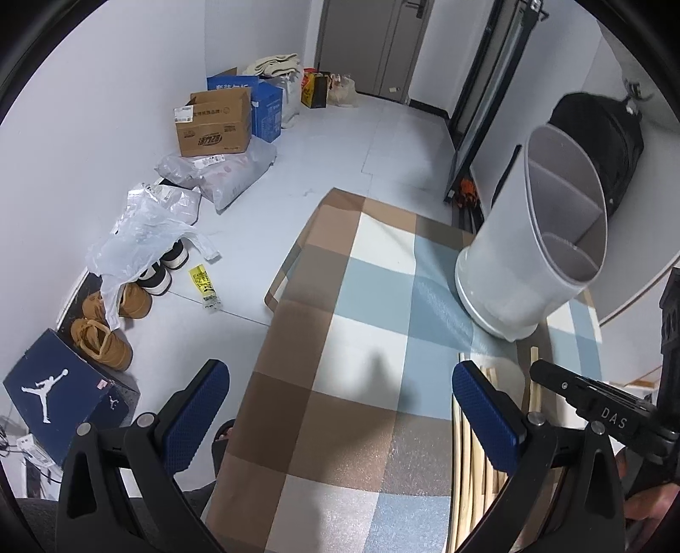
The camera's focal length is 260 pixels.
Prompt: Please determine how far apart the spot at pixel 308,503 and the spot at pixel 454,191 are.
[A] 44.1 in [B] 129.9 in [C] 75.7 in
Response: A

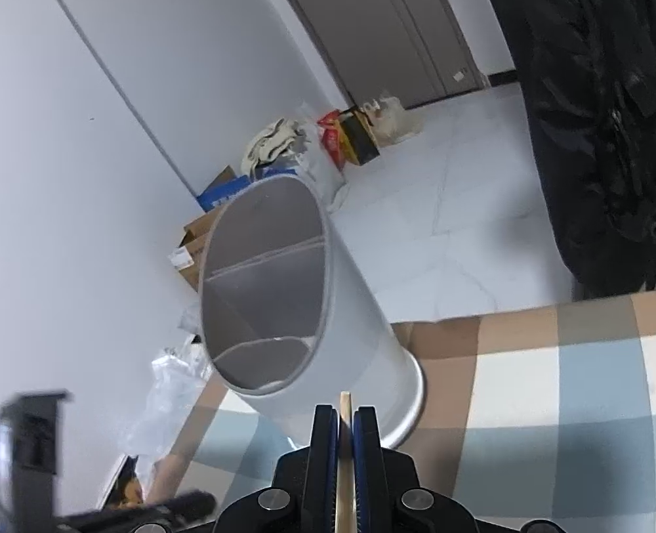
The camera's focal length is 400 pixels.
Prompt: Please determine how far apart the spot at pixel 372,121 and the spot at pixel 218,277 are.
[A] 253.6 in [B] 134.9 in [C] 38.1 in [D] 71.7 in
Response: D

